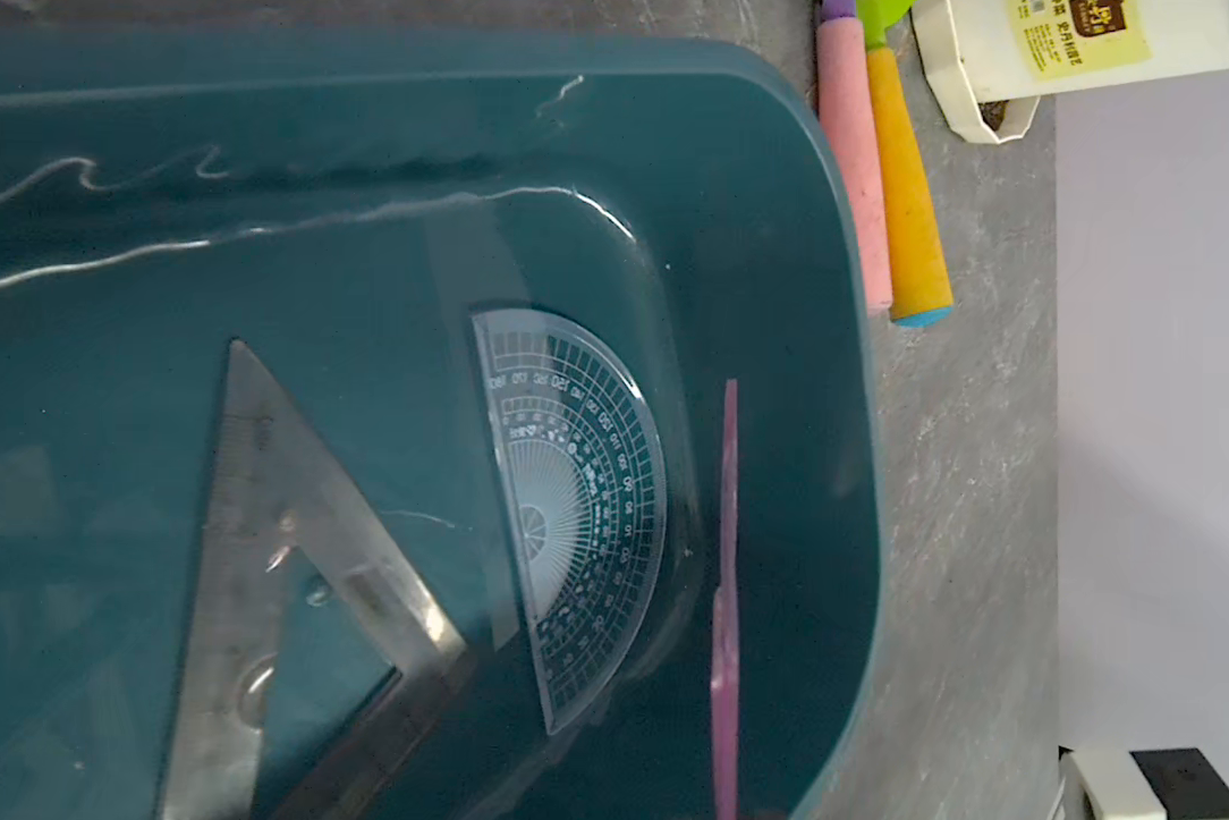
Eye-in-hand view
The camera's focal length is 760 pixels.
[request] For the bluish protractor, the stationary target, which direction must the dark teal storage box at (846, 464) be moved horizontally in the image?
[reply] Left
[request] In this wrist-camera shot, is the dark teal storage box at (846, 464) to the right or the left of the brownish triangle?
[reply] Right
